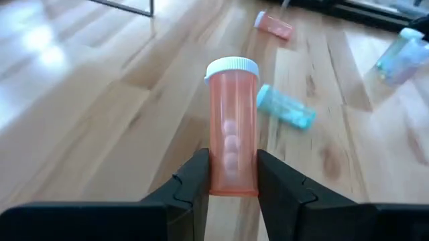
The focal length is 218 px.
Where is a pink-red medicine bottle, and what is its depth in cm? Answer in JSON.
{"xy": [233, 127], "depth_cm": 9.9}
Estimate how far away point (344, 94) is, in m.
0.285
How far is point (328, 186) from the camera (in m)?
0.193
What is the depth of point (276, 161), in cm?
9.1
